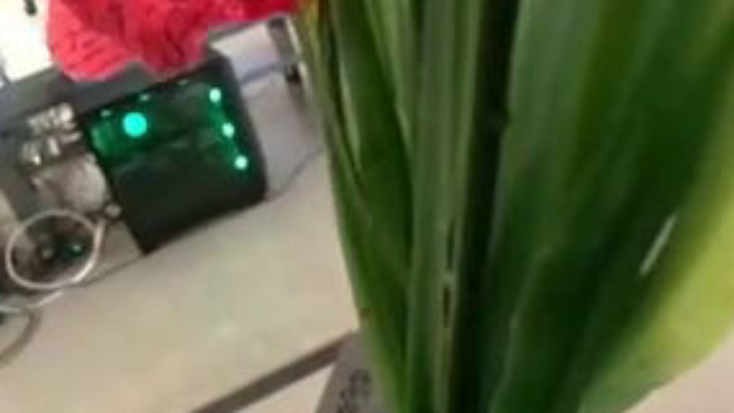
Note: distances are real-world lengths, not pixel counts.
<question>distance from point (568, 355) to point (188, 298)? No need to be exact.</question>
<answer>Somewhere around 244 centimeters.</answer>
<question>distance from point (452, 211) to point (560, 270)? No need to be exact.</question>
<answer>Somewhere around 1 centimeter.</answer>
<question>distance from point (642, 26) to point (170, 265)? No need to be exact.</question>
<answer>Somewhere around 265 centimeters.</answer>
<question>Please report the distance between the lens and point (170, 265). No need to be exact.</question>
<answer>Looks like 264 centimeters.</answer>
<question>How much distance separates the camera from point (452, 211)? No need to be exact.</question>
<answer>Estimated at 8 centimeters.</answer>
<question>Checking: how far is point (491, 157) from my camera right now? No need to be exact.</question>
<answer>Around 7 centimeters.</answer>
